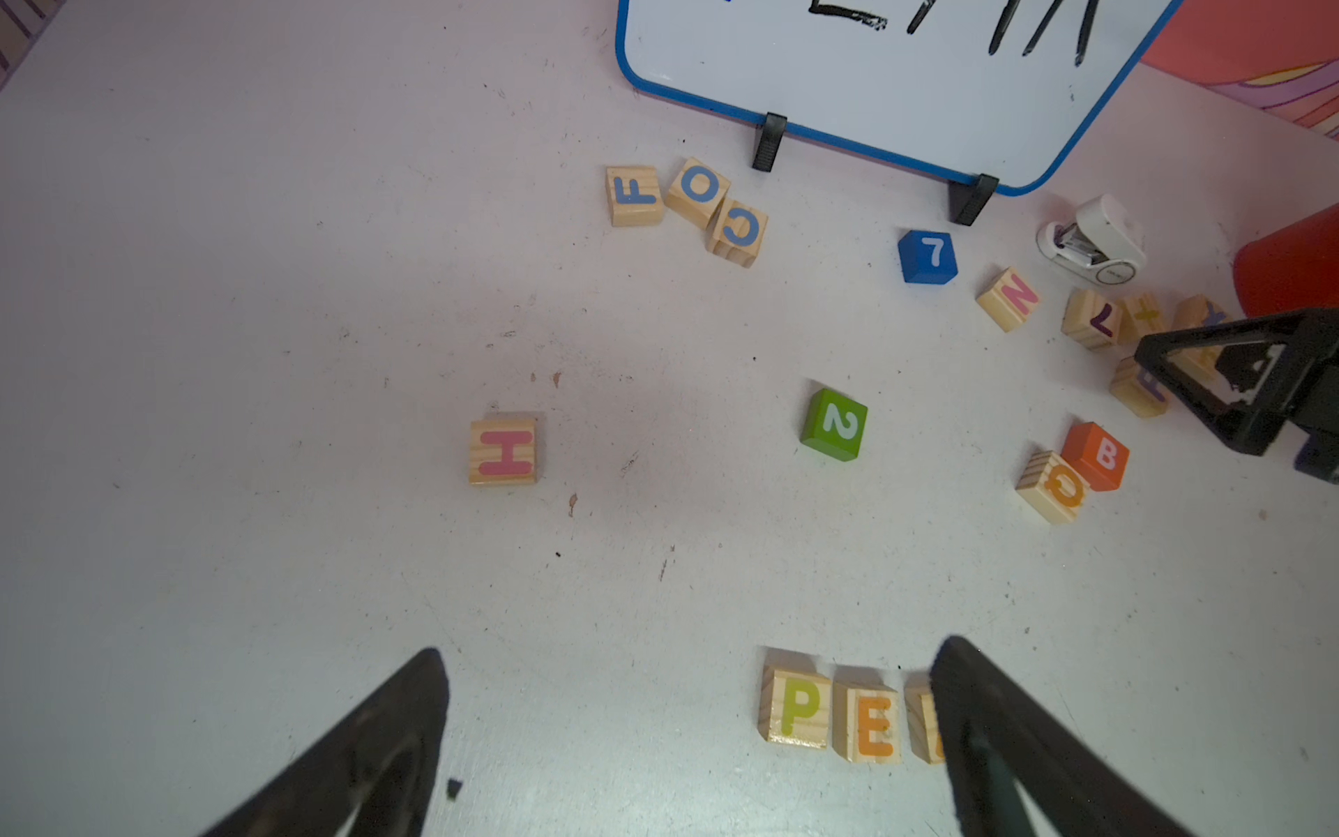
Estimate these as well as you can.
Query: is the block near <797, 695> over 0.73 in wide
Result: Yes.
